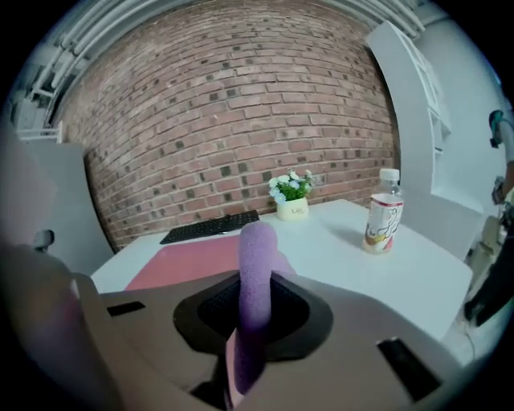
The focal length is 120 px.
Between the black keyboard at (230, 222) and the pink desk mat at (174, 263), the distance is 251 mm.
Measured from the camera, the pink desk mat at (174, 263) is 308 mm away.
